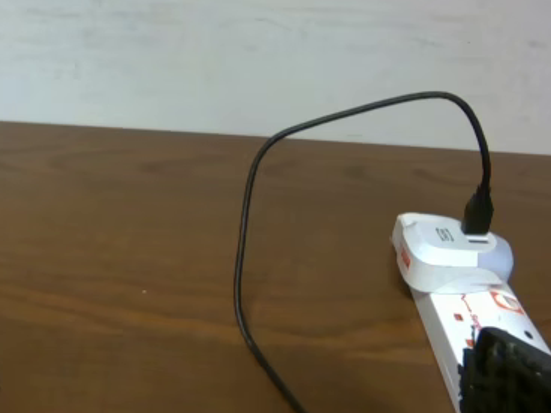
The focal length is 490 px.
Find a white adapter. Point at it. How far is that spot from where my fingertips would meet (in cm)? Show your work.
Where the fingertips would meet: pixel (213, 381), depth ≈ 9.5 cm
White adapter: pixel (455, 265), depth ≈ 32.7 cm
Ahead = object depth − fingertip depth = 32.7 − 9.5 = 23.2 cm
Right of the fingertips ≈ 16.4 cm
Down from the fingertips ≈ 0.8 cm
Straight-line distance = √(ahead² + right² + down²) = √(23.2² + 16.4² + 0.8²) = 28.4 cm
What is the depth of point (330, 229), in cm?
43.7
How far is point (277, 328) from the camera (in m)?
0.33
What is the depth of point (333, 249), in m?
0.41
